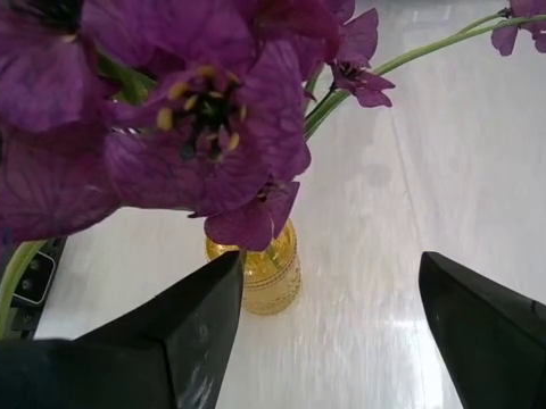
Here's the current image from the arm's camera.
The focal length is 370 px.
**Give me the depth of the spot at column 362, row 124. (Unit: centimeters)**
40.8 centimeters

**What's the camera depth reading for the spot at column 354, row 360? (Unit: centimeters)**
28.9 centimeters

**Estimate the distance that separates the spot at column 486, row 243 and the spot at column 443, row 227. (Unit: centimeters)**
4.0 centimeters

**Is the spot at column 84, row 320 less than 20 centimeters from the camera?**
no

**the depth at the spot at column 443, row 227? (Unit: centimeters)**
33.4 centimeters

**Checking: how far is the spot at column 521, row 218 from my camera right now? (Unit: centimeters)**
32.9 centimeters

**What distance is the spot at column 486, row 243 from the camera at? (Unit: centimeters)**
32.1 centimeters

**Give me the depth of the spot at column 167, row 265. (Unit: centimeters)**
35.1 centimeters

